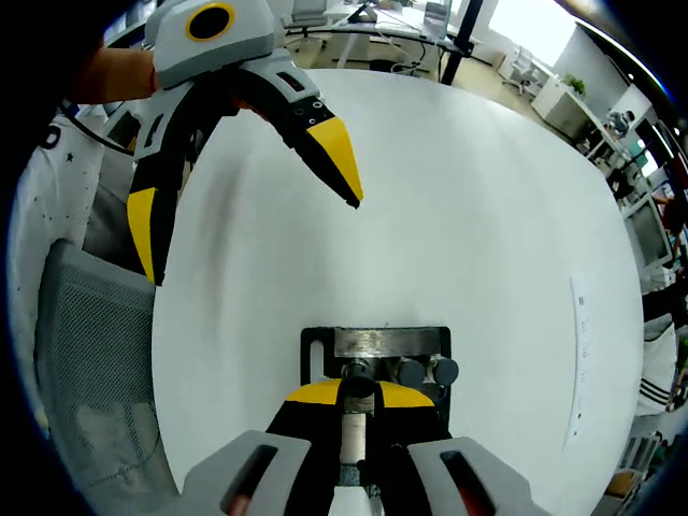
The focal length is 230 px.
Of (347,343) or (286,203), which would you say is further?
(286,203)

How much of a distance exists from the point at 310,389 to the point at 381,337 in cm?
7.9

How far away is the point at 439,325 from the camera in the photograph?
20.7cm

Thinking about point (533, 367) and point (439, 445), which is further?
point (533, 367)

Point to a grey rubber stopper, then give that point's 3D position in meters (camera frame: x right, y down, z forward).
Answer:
(358, 385), at (0.003, 0.064, 0.115)

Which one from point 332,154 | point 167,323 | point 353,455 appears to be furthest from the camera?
point 167,323

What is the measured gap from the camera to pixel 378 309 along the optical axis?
0.682ft

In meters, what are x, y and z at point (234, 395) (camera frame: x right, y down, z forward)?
(-0.114, 0.119, 0.172)

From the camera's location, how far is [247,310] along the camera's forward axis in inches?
7.77

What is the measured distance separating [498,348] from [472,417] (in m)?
0.081

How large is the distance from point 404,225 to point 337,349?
0.489ft

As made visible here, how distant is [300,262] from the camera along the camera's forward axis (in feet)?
0.705

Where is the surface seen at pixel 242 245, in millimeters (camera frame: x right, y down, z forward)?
(-115, -25, 215)

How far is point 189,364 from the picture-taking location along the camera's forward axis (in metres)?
0.174

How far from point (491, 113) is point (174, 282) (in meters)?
0.657

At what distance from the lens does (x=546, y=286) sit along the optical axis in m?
0.231

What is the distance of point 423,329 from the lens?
0.164 m

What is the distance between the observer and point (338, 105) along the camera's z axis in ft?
0.982
